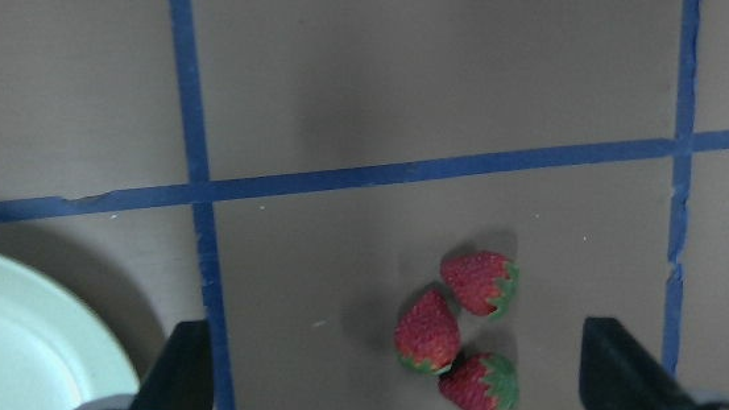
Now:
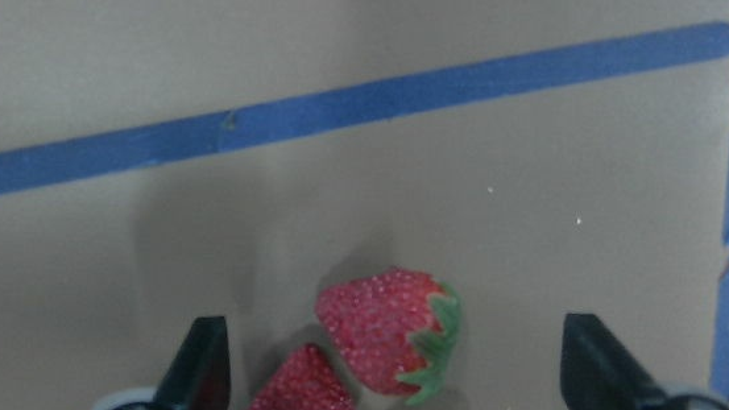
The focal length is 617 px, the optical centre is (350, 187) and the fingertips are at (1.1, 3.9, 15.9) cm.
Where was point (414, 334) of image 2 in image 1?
[495, 280]
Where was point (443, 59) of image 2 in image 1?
[517, 146]
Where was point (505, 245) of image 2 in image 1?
[543, 247]
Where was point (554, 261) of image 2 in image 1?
[570, 260]
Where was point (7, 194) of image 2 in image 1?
[302, 193]
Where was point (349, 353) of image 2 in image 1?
[460, 290]
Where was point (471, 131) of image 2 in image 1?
[529, 183]
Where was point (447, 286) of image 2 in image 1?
[513, 261]
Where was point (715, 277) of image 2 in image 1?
[663, 281]
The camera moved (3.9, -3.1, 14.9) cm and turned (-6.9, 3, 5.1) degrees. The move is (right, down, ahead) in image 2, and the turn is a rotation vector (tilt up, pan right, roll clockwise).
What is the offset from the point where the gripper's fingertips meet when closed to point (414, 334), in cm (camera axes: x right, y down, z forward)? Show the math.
In image 1: (495, 280)
Lens distortion: small
Corrected for the turn = (495, 280) rotated by (6.9, -3, -5.1) degrees = (464, 193)
Shift in y = 193 - 334 = -141 px
Pixels from centre = 193 - 187 = 6 px
Depth = (focal length · move down - pixels from centre · move ahead) / shift = (617 · (-3.1) - 6 · 14.9) / (-141) = (-1912.7 - 89.4) / (-141) = -2002.1 / (-141) = 14.2 cm
Right of the camera = (x - centre x) · depth / focal length = (414 - 350) · 14.2 / 617 = 1.5 cm
Down from the camera = (y - centre y) · depth / focal length = (334 - 187) · 14.2 / 617 = 3.4 cm
From the fingertips = (right, down, depth) - fingertips = (1.5, 3.4, 14.2) - (1.1, 3.9, 15.9) = (0.4, -0.5, -1.7) cm
Between the fingers? yes
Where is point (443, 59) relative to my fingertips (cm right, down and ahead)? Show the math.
In image 1: (517, 146)
Lens distortion: small
Corrected for the turn = (517, 146) rotated by (6.9, -3, -5.1) degrees = (478, 58)
Shift in x = 478 - 443 = 35 px
Pixels from centre = 478 - 350 = 128 px
Depth = (focal length · move right - pixels from centre · move ahead) / shift = (617 · 3.9 - 128 · 14.9) / 35 = (2406.3 - 1907.2) / 35 = 499.1 / 35 = 14.3 cm
Right of the camera = (x - centre x) · depth / focal length = (443 - 350) · 14.3 / 617 = 2.2 cm
Down from the camera = (y - centre y) · depth / focal length = (59 - 187) · 14.3 / 617 = -3.0 cm
From the fingertips = (right, down, depth) - fingertips = (2.2, -3.0, 14.3) - (1.1, 3.9, 15.9) = (1.1, -6.9, -1.6) cm
Between the fingers? no
